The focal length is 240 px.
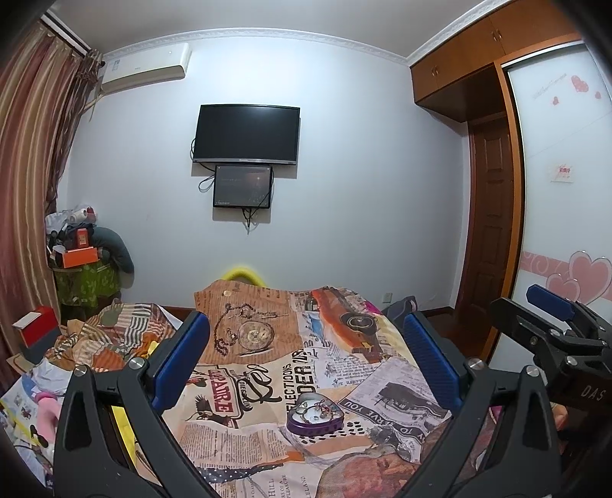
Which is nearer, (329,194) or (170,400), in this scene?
(170,400)

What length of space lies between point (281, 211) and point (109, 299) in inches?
59.63

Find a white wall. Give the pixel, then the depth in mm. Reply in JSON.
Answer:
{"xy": [363, 192], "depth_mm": 1753}

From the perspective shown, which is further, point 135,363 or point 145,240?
point 145,240

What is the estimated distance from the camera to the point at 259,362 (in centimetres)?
65.8

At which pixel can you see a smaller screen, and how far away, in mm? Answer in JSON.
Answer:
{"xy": [243, 187], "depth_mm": 1501}

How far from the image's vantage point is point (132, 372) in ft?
0.197

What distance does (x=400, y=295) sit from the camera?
199.0 centimetres

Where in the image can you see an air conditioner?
(147, 65)

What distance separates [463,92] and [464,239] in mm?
1408

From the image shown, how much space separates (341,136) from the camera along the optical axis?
5.409 feet

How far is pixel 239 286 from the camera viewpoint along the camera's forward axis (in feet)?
3.256

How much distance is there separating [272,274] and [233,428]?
1.403 meters

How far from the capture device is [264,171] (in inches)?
59.61

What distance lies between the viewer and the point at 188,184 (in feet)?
4.869

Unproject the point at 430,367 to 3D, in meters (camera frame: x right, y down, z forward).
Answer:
(0.056, 0.055, 0.086)

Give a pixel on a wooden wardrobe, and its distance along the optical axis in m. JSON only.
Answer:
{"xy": [493, 161], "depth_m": 1.522}

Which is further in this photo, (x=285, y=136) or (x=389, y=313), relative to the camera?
(x=389, y=313)

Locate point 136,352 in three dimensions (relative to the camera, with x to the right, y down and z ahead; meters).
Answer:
(-0.707, 0.436, 0.712)

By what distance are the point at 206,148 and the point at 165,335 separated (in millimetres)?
1194

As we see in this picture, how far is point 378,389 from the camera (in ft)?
1.463

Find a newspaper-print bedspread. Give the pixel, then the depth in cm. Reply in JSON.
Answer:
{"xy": [268, 368], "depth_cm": 55.5}

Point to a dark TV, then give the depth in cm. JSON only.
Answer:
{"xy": [247, 134], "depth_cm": 145.1}
